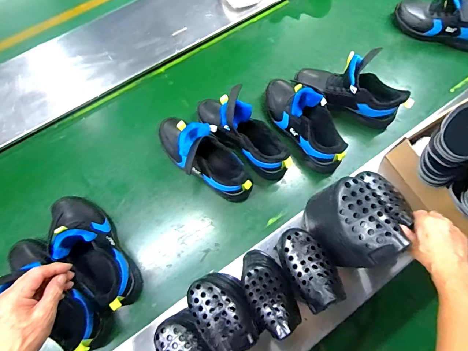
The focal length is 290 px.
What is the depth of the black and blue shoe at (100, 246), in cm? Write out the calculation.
Opposite edges: (50, 209), (140, 293)
Physical span across the view ~ 26.2 cm
Apparent span = sqrt((140 - 50)**2 + (293 - 209)**2) = 123 px
Depth = focal length * physical span / apparent span = 290 * 26.2 / 123 = 61.8 cm
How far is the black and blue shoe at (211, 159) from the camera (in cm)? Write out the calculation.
Opposite edges: (161, 123), (253, 185)
Physical span across the view ~ 26.8 cm
Apparent span = sqrt((253 - 161)**2 + (185 - 123)**2) = 111 px
Depth = focal length * physical span / apparent span = 290 * 26.8 / 111 = 70.0 cm
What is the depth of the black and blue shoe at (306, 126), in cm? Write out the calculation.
Opposite edges: (271, 80), (340, 164)
Physical span across the view ~ 27.3 cm
Apparent span = sqrt((340 - 271)**2 + (164 - 80)**2) = 109 px
Depth = focal length * physical span / apparent span = 290 * 27.3 / 109 = 72.6 cm
